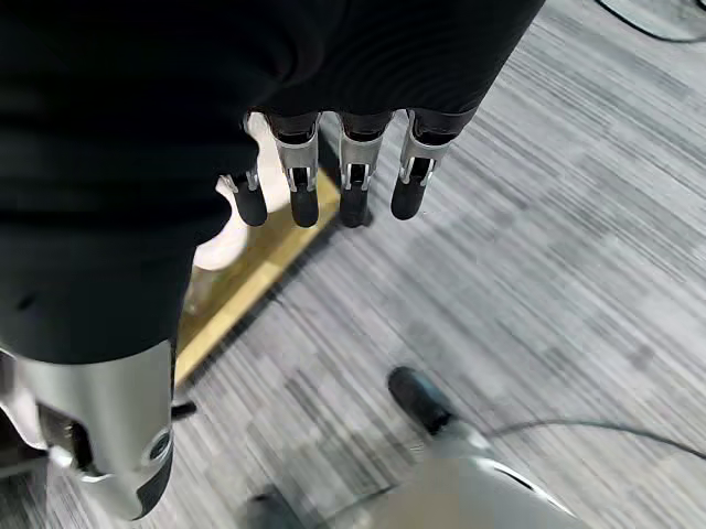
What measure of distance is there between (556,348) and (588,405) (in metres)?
0.100

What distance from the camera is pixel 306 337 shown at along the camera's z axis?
68.8 centimetres

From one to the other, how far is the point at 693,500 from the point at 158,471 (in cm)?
77.4

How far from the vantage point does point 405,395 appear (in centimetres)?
62.2

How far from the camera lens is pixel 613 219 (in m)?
0.617

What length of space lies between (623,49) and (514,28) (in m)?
0.899

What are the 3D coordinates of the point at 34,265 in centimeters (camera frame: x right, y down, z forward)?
(-7.0, -0.4, 8.1)

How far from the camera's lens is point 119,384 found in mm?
135

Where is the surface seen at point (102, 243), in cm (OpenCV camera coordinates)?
(-5.2, -0.8, 7.7)

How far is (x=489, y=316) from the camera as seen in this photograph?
62.5 cm

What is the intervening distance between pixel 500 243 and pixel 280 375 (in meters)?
0.488

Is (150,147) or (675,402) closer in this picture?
(150,147)

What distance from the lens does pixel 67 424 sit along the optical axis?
14.3 centimetres

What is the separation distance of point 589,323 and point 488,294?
0.549 ft

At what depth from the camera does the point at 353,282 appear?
2.240 ft

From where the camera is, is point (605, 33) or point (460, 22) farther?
point (605, 33)

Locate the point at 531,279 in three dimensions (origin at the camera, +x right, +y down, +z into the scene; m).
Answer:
(0.347, -0.004, 0.623)

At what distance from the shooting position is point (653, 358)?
569 millimetres

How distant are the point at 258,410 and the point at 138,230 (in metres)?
0.677

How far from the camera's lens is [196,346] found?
0.626 meters

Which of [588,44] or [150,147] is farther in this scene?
[588,44]
